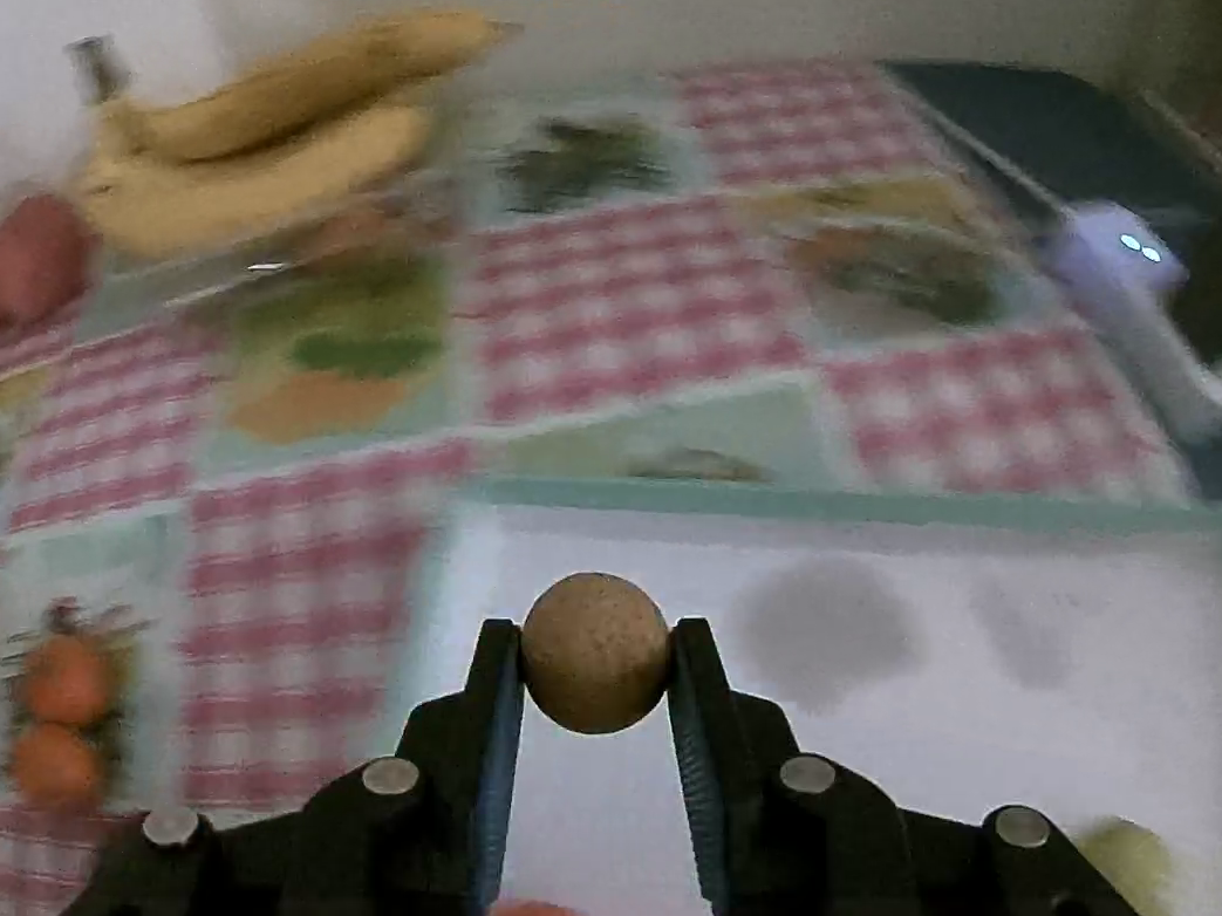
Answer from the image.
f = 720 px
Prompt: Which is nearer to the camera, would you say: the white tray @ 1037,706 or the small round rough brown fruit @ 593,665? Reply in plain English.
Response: Checking the white tray @ 1037,706 against the small round rough brown fruit @ 593,665, the one with less depth is the small round rough brown fruit.

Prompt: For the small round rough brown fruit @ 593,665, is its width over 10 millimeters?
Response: yes

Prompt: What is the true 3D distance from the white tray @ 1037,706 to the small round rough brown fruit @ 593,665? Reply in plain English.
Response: From the white tray @ 1037,706 to the small round rough brown fruit @ 593,665 it is 16.3 centimeters.

